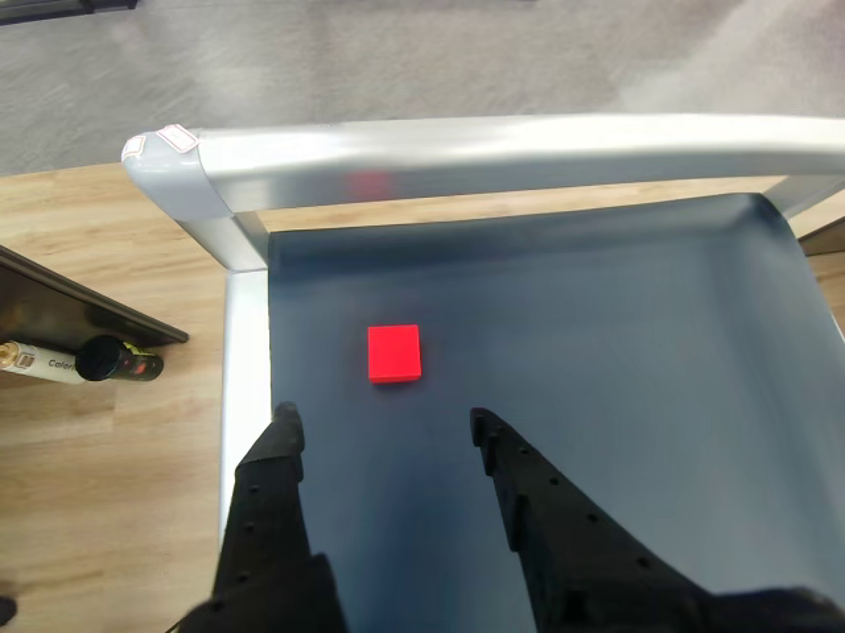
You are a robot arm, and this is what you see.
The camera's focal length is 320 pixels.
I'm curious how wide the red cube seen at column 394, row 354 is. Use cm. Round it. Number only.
3
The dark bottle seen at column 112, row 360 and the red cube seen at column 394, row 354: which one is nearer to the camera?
red cube
